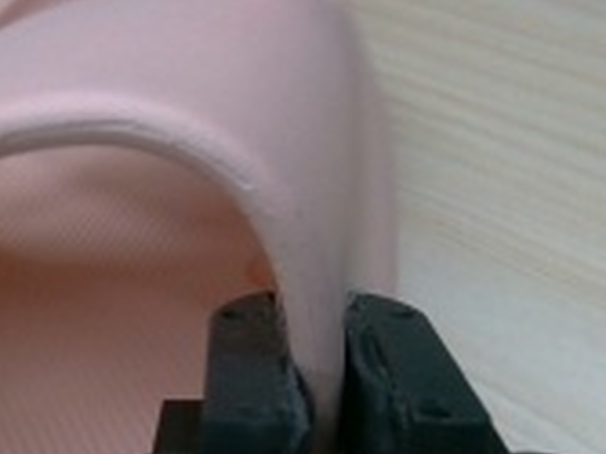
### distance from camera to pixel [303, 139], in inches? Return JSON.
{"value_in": 4}

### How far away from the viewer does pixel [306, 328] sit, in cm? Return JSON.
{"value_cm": 9}

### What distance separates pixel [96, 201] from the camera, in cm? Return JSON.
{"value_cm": 17}

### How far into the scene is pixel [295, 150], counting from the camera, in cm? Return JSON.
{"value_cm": 10}

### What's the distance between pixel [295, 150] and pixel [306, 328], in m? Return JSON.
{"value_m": 0.02}

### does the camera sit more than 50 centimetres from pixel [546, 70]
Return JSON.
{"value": false}

